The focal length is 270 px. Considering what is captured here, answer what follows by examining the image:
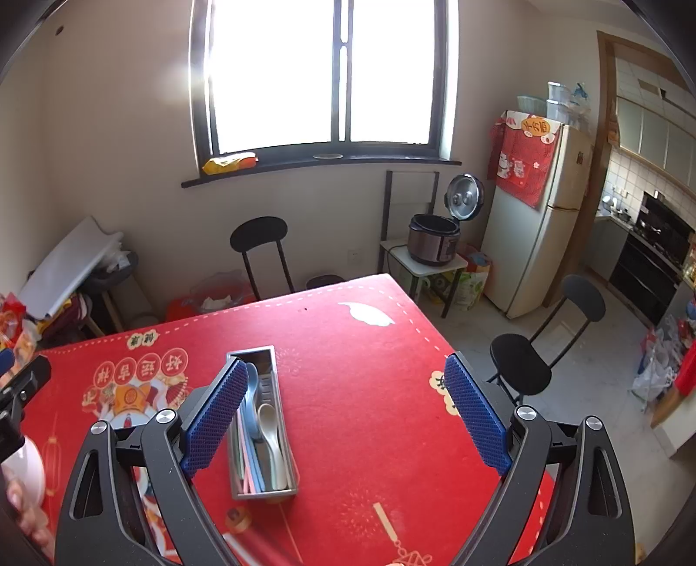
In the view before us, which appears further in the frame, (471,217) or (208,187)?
(471,217)

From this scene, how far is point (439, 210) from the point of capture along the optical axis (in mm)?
1631

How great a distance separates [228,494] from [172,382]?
26.9 cm

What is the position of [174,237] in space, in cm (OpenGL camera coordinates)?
(-82.5, 25.4, -111.8)

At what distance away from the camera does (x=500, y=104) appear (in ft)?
4.157

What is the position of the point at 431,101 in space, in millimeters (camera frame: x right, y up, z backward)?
(557, 1184, -1327)

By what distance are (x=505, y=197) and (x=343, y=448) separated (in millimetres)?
1727

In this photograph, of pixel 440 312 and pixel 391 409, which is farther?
pixel 440 312

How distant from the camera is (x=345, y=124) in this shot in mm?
1240

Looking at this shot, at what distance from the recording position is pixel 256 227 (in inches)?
40.03

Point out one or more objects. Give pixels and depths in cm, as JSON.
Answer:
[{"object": "tray", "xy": [266, 355], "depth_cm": 50.6}]

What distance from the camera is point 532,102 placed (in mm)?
1000

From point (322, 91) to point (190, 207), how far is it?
87.9cm

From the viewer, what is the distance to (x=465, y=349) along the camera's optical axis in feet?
4.825

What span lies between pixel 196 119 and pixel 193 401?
1.328m

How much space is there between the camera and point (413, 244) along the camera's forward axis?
137.5 cm

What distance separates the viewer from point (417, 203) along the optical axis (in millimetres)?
1549

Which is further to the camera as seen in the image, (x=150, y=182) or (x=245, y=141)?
(x=245, y=141)
